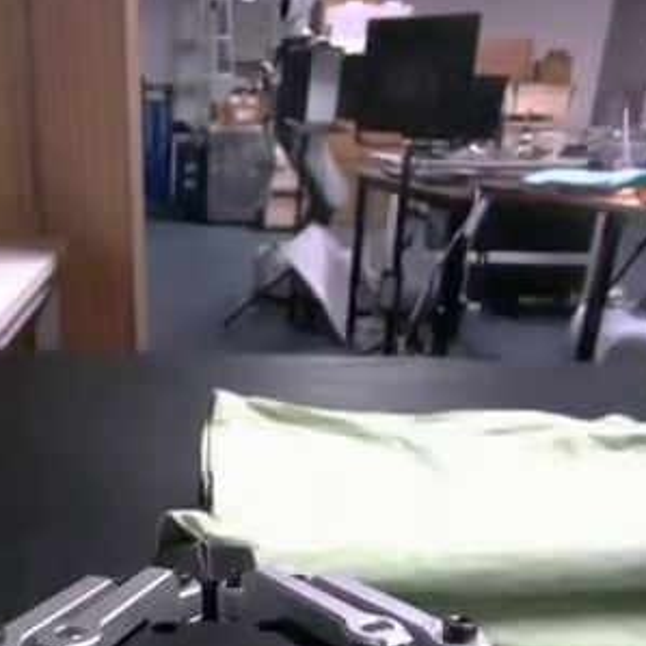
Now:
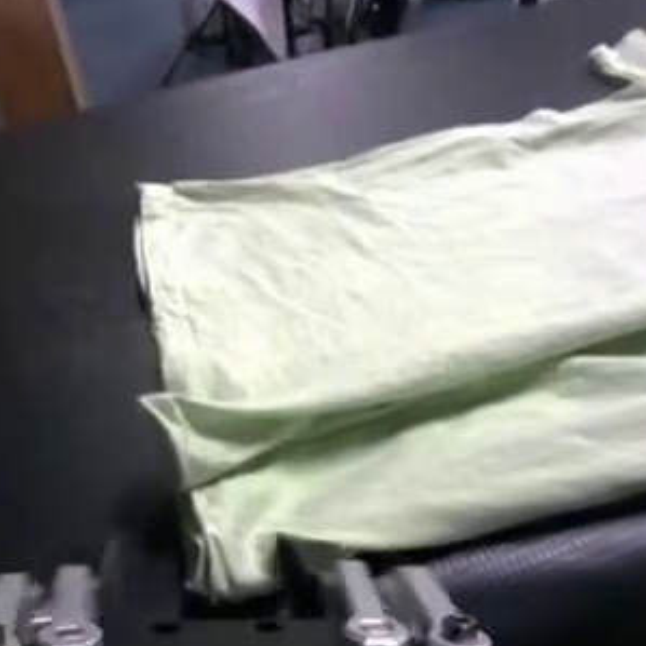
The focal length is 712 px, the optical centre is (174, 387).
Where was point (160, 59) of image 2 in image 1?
[226, 303]
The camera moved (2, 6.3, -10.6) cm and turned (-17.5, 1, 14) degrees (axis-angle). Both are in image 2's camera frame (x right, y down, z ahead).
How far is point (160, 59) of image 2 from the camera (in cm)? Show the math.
Match in image 1: (226, 303)
Lens distortion: small
Corrected for the turn = (226, 303) rotated by (17.5, -1, -14) degrees = (166, 59)
Shift in x = 166 - 160 = 6 px, too small to triangulate
Depth ~ 364.6 cm
